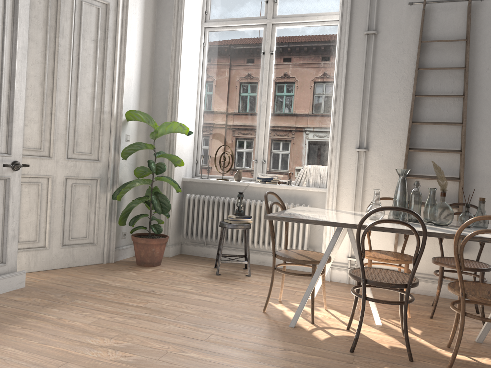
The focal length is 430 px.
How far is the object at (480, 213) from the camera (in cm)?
301.4
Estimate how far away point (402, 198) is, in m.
3.175
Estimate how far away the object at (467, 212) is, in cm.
297.4
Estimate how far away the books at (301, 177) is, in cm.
482.9
